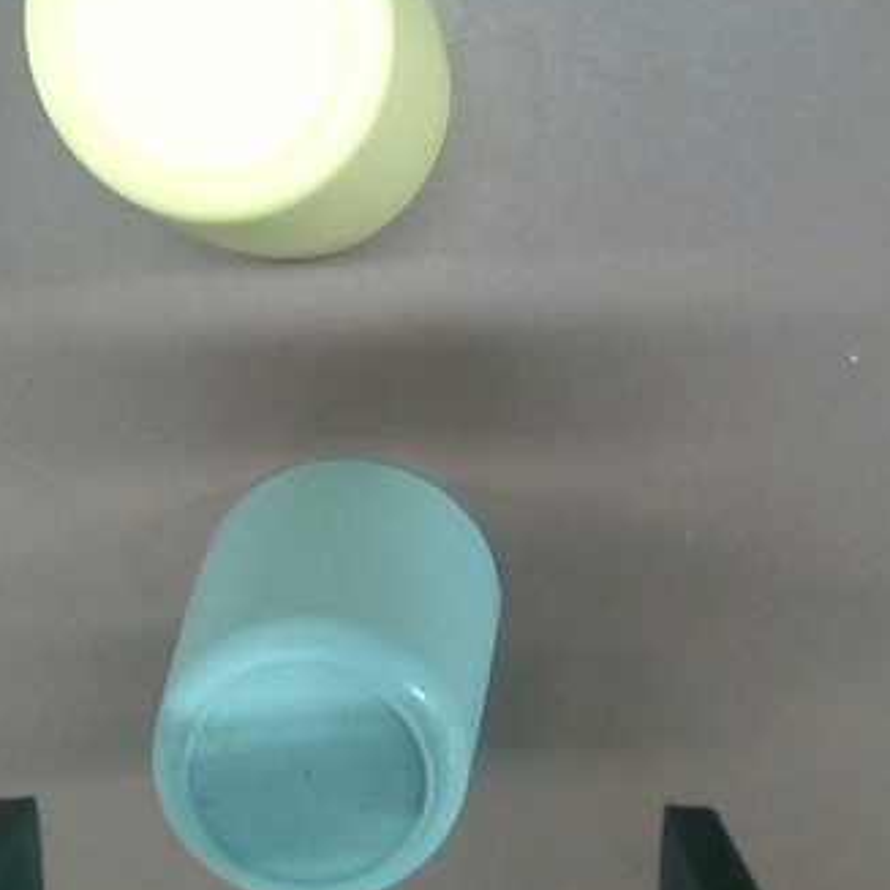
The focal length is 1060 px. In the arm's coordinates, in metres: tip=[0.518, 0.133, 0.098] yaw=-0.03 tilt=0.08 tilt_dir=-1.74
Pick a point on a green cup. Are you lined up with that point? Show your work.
Green cup: at (330, 684)
Going straight down, the gripper lands at: (369, 767)
Offset right in the image ≈ -0.006 m
Offset up in the image ≈ 0.016 m
Image right, in the arm's axes = (cos(yaw), sin(yaw)) = (cos(-0.03), sin(-0.03)) = (1.000, -0.030)
Image up, in the arm's axes = (-sin(yaw), cos(yaw)) = (0.030, 1.000)
Move = offset right × image right + offset up × image up = -0.006 × (1.000, -0.030) + 0.016 × (0.030, 1.000) = (-0.006, 0.016) m
Goal = tip + move = (0.518, 0.133) + (-0.006, 0.016) = (0.512, 0.149) m
Distance to move = √((-0.006)² + 0.016²) = 0.017 m
Lined up (within 0.02 m)? 0.017 < 0.02, so yes
